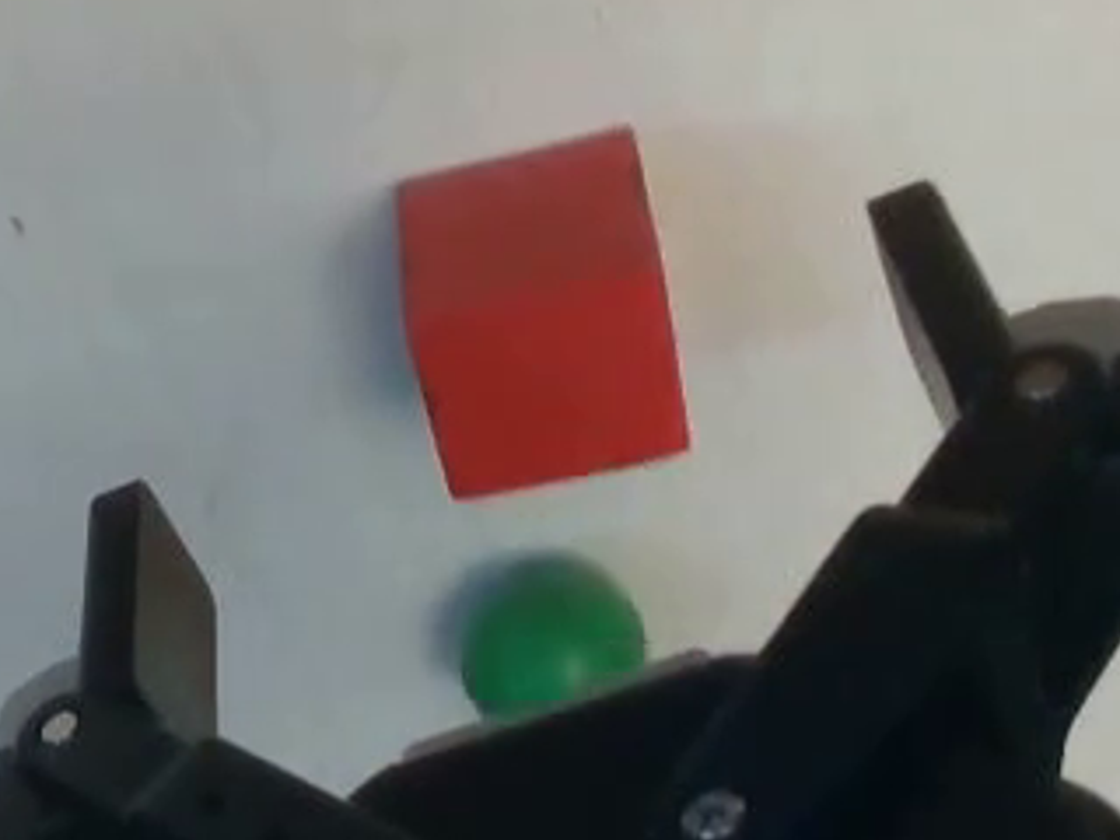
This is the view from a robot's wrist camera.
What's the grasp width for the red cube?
Approx. 4.9 centimetres.

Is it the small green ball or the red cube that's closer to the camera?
The red cube.

